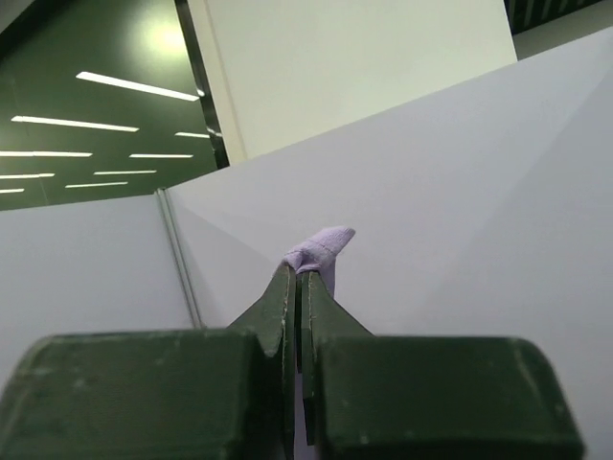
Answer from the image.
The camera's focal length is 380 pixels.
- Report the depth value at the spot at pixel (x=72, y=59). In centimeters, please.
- Approx. 300.4 centimeters.
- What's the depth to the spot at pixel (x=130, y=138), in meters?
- Approx. 2.871 meters.
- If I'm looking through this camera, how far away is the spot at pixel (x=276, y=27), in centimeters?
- Approx. 138.0 centimeters.
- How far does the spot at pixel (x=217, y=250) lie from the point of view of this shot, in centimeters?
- Approx. 114.4 centimeters.
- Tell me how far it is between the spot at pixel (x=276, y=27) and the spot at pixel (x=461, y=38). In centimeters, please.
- Approx. 66.2 centimeters.
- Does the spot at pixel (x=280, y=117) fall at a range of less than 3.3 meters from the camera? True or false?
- True.
